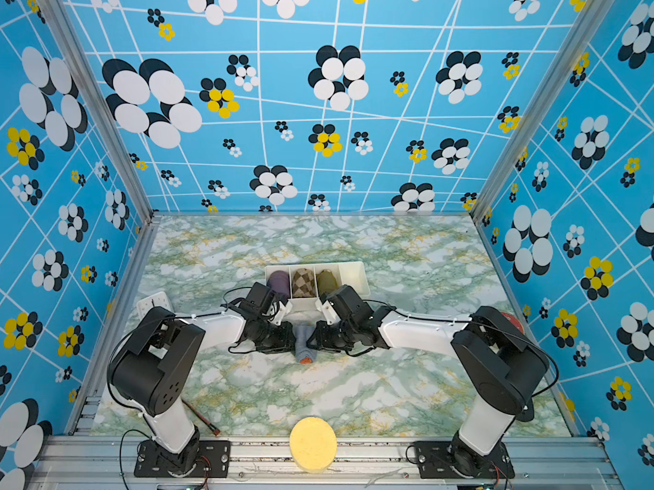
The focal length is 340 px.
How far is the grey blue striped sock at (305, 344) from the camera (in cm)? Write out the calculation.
Physical size: about 10.1 cm
Edges: (305, 324), (305, 364)
Apparent size = 364 - 324 = 40 px
Depth = focal length * physical size / apparent size = 340 * 10.1 / 40 = 85.8 cm
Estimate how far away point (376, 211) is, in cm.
125.8
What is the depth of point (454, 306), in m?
0.993
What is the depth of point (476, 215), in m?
1.236
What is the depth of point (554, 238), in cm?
91.6
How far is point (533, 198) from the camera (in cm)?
99.2
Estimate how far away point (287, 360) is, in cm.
88.9
